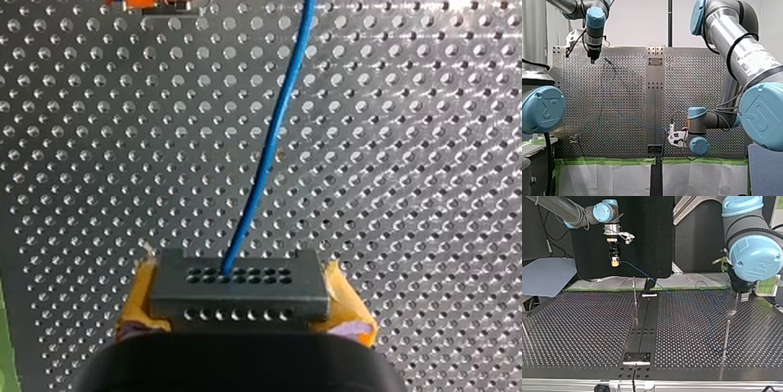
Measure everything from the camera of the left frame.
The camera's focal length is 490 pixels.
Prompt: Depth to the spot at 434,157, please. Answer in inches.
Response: 15.9 in

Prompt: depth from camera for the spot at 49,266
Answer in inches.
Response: 17.3 in

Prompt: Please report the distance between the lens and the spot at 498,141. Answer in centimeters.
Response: 39.4 cm

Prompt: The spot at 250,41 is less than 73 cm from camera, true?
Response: yes

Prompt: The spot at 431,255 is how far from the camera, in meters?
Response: 0.438 m

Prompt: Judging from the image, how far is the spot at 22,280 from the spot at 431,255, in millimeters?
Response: 372 mm

